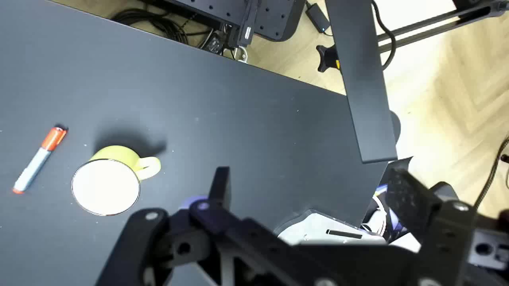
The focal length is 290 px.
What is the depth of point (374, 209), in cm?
77.7
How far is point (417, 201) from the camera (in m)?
0.130
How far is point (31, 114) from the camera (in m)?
0.465
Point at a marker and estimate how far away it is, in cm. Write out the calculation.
Pixel: (38, 161)
Edges: (17, 193), (62, 125)
Apparent size = √((62 - 17)² + (193 - 125)²) = 82 px
True size ≈ 14.0 cm
Distance = focal length · true size / apparent size = 290 · 14.0 / 82 = 49.5 cm
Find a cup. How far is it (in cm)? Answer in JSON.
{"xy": [107, 187], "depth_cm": 44.4}
